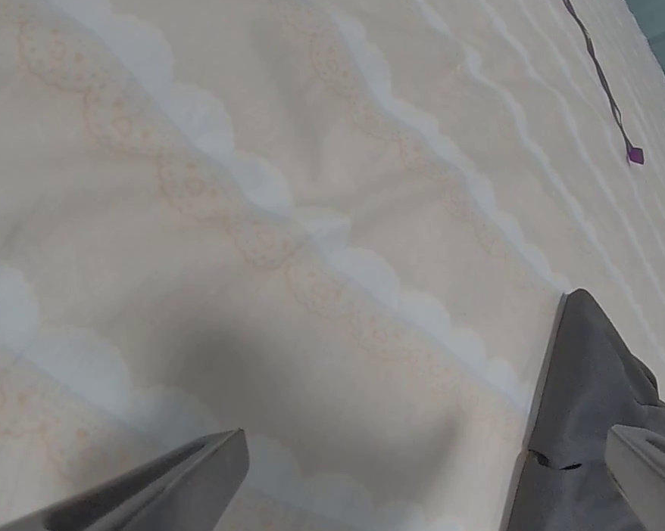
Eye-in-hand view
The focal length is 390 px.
Query: is pixel column 623, row 4 behind pixel column 440, row 291 depth-wise
(yes/no)
Result: yes
Query: is pixel column 385, row 57 behind pixel column 653, row 319 depth-wise
(yes/no)
Result: no
Query: is pixel column 406, row 222 behind pixel column 310, row 485 depth-wise
(yes/no)
Result: yes
Query: Give me the range from the camera to pixel column 598, row 387. (Unit: inches) Number only.
Result: 6.9
